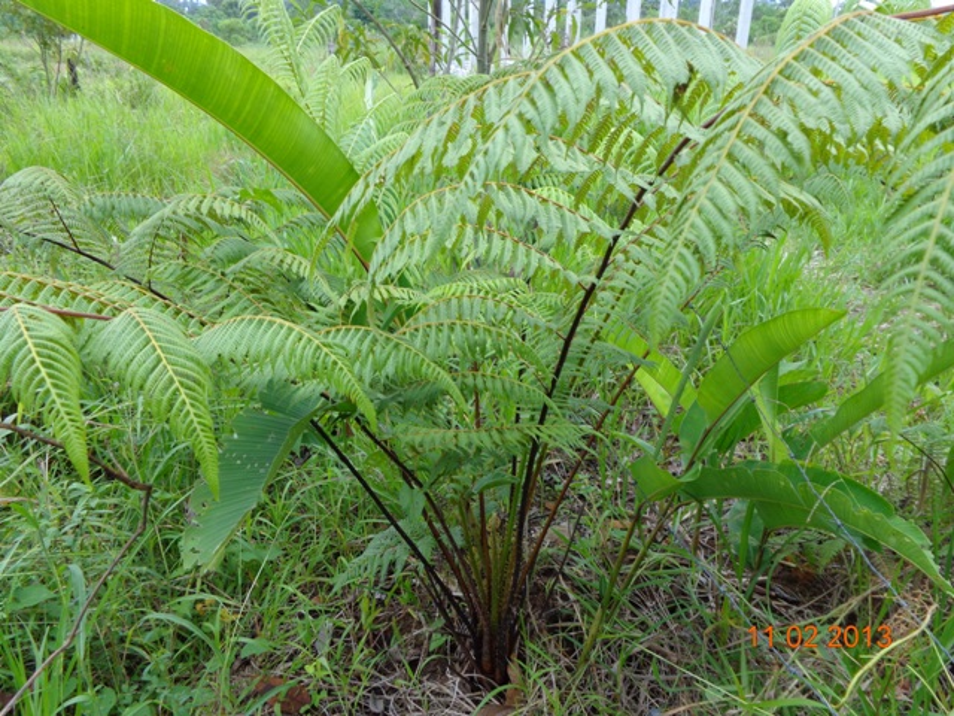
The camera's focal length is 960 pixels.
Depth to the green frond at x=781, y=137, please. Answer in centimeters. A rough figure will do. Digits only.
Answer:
117
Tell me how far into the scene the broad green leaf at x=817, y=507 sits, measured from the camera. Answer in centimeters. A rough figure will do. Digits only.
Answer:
144
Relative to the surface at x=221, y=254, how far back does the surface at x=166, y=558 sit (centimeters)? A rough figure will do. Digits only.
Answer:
33
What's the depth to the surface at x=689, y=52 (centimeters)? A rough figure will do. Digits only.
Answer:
119
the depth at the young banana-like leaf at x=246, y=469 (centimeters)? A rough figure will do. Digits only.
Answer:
154
